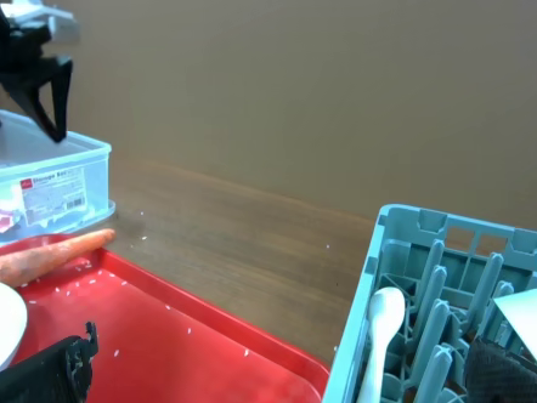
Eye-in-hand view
Q1. With respect to the gripper, is the white spoon located at 388,304 located on the left or on the right? Use a full sentence.
A1. With the gripper as reference, the white spoon located at 388,304 sits to the right.

Q2. Report the distance the white spoon located at 388,304 lies ahead of the fingertips along the gripper's heading. Measure in millimeters. Use a full sentence.
A2. The remaining forward travel before the fingers are even with the white spoon located at 388,304 is 193 mm.

